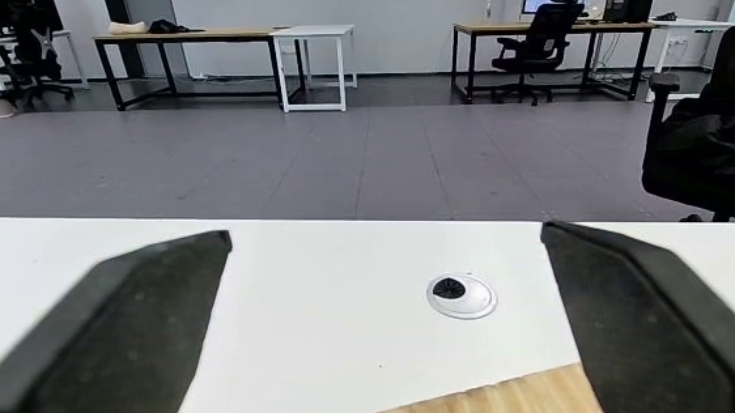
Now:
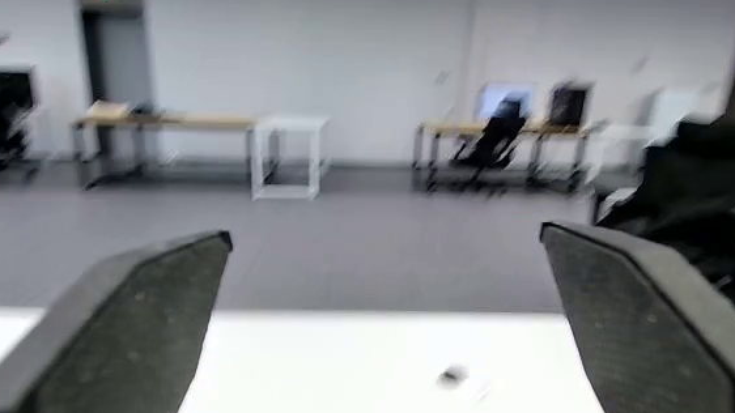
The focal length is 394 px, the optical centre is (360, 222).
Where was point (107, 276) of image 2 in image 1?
on the gripper
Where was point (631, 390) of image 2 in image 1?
on the gripper
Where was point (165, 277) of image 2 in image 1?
on the gripper
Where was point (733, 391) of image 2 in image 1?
on the gripper
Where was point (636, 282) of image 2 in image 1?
on the gripper
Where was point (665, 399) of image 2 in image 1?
on the gripper
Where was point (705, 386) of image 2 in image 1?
on the gripper
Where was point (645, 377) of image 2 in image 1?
on the gripper
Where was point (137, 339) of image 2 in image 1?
on the gripper
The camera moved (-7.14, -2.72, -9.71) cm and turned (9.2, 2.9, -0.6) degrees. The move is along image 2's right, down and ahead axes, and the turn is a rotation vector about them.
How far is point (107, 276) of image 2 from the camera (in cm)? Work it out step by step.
In image 1: it moves with the camera, so can't triangulate
Estimated depth ≈ 6.7 cm
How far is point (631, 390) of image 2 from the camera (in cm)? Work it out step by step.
In image 1: it moves with the camera, so can't triangulate
Estimated depth ≈ 6.4 cm
